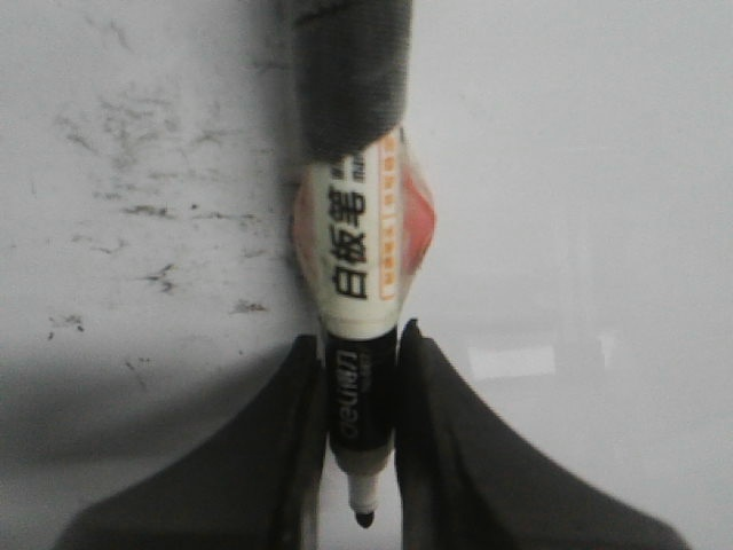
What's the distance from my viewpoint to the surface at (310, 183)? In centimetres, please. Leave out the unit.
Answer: 9.0
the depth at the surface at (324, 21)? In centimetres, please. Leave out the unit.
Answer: 7.7
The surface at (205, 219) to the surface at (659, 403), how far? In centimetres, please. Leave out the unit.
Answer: 14.1
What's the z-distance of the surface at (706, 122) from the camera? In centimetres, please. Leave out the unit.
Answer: 13.0
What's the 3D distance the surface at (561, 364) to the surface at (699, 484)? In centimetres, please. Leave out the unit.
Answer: 7.3
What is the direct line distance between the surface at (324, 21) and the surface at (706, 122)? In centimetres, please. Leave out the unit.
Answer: 9.9
